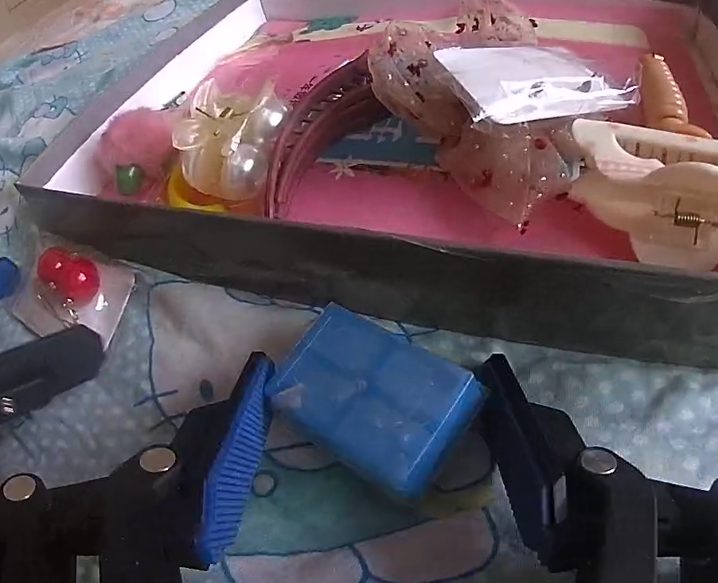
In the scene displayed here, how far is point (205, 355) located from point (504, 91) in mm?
121

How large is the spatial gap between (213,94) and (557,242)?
0.129 m

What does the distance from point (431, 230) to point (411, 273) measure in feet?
0.148

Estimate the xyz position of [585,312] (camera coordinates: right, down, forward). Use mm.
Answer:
(52, 6, 105)

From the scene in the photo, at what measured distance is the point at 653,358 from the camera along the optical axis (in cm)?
10.9

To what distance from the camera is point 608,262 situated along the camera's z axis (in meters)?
0.092

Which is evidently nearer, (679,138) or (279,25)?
(679,138)

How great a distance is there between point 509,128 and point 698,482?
4.46 inches

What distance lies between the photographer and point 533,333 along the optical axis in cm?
11.8

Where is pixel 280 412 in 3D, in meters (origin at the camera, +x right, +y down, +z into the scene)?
(-0.018, 0.028, 0.110)

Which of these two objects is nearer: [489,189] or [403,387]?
[403,387]

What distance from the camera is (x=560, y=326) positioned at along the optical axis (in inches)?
4.41

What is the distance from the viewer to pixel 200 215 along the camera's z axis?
0.424ft

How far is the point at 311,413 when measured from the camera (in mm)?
106

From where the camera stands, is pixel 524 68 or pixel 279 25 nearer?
pixel 524 68

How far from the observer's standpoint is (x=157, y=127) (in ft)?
0.620

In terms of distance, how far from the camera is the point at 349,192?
0.176 meters

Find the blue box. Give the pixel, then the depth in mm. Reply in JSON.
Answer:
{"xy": [373, 410], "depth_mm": 103}
